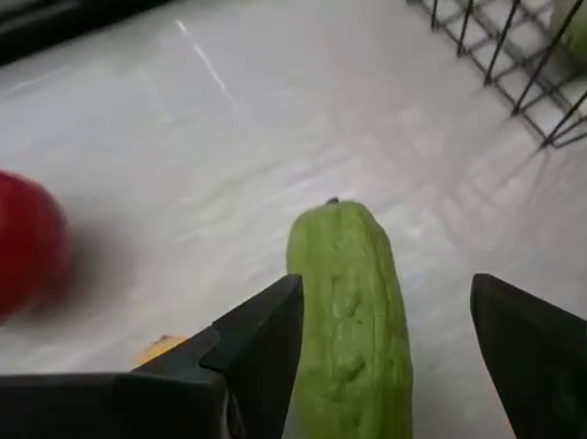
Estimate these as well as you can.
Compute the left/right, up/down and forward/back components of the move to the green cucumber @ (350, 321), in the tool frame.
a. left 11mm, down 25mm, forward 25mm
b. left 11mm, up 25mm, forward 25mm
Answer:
a.
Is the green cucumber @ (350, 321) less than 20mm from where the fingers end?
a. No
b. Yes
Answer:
a.
